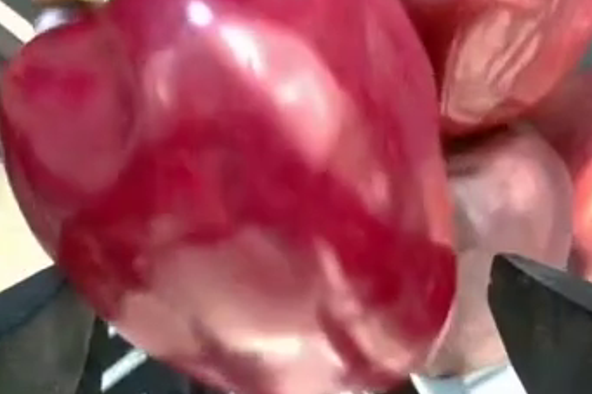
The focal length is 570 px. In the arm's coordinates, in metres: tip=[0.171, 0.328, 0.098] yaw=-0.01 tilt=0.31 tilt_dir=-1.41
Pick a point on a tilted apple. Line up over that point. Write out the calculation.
Tilted apple: pixel (240, 158)
Spot straight below the gripper: (309, 289)
Gap right in the picture ≈ -0.013 m
Gap up in the picture ≈ 0.040 m
Picture right, in the arm's axes = (cos(yaw), sin(yaw)) = (cos(-0.01), sin(-0.01)) = (1.000, -0.010)
Picture up, in the arm's axes = (-sin(yaw), cos(yaw)) = (0.010, 1.000)
Move = gap right * picture right + gap up * picture up = -0.013 * (1.000, -0.010) + 0.040 * (0.010, 1.000) = (-0.013, 0.040) m
Target = tip + move = (0.171, 0.328) + (-0.013, 0.040) = (0.158, 0.368) m
Distance to move = sqrt((-0.013)^2 + 0.040^2) = 0.042 m
Lined up already (within 0.02 m)? 0.042 >= 0.02, so no
